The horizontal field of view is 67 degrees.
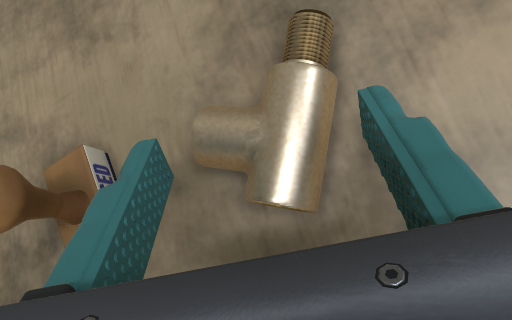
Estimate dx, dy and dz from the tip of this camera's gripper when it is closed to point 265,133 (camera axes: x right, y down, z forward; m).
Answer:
(0.003, -0.001, 0.006)

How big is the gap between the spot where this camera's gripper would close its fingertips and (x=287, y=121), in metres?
0.013

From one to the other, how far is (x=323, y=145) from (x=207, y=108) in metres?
0.056

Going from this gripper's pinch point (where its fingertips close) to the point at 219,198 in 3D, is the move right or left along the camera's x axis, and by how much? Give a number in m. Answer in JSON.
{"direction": "left", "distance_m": 0.020}

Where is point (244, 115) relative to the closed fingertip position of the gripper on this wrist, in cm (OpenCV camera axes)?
(-0.6, -1.0, 1.4)

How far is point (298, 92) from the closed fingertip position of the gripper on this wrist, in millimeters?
24

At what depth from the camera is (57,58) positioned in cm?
25.3

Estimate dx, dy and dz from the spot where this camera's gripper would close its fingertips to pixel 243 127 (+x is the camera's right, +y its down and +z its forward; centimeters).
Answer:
(-0.7, -0.4, 1.0)

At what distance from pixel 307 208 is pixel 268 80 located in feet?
0.188

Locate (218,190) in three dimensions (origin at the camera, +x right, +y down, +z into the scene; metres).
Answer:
(-0.019, 0.015, 0.195)

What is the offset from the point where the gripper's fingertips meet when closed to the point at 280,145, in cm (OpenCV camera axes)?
(0.8, 0.4, 0.1)

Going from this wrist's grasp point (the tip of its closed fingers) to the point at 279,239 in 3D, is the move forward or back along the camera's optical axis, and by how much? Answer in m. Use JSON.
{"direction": "forward", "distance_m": 0.027}

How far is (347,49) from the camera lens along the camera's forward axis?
0.607 feet

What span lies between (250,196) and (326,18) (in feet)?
0.277

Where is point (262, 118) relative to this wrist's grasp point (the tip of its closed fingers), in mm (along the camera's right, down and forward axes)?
(1, -8, 9)

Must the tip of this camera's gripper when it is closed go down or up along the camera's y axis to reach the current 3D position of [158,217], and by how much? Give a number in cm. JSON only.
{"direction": "down", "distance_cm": 3.0}

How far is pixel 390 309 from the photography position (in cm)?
5.3

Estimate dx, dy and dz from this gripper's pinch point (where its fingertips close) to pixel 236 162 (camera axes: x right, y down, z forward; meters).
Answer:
(-0.010, 0.011, 0.016)

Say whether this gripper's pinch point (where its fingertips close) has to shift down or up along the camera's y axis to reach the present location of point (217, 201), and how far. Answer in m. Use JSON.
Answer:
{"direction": "down", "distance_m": 0.031}

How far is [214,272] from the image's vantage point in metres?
0.067
